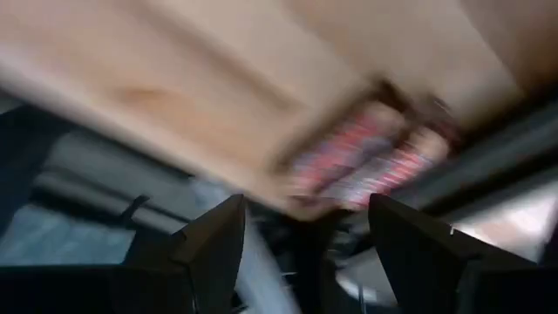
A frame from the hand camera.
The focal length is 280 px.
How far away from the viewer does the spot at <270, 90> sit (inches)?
6.3
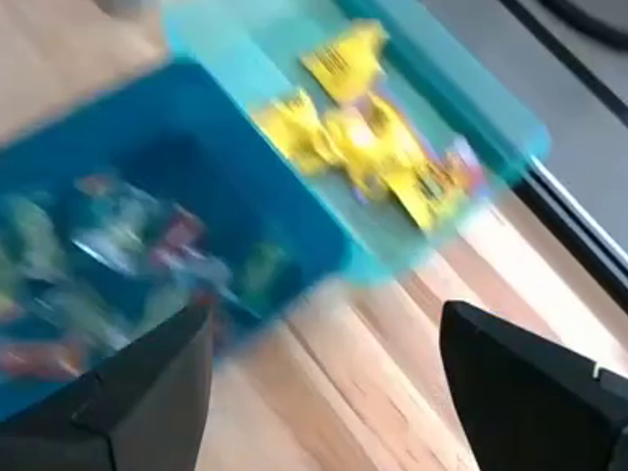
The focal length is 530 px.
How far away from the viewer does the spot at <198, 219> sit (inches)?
14.8
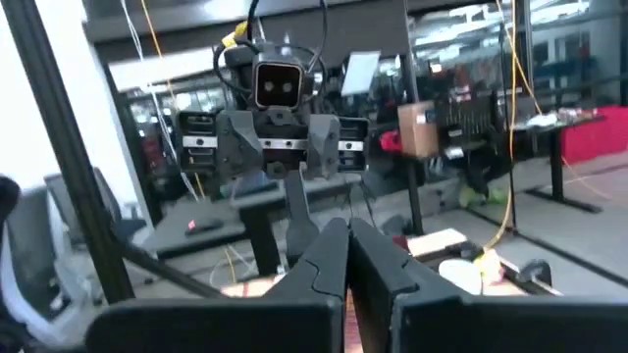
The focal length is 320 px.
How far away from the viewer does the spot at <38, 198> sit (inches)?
58.9
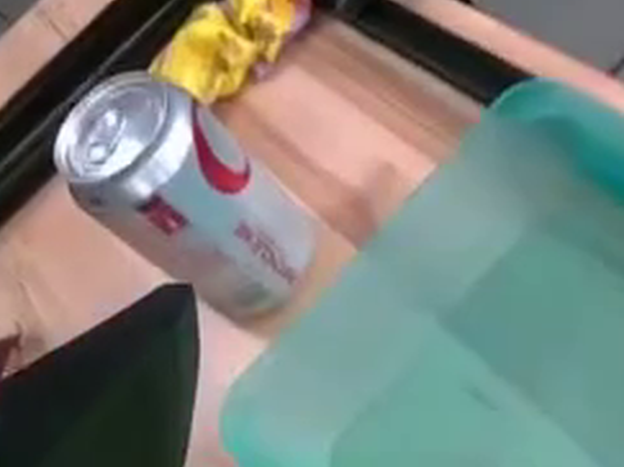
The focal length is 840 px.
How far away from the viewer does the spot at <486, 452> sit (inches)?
13.0
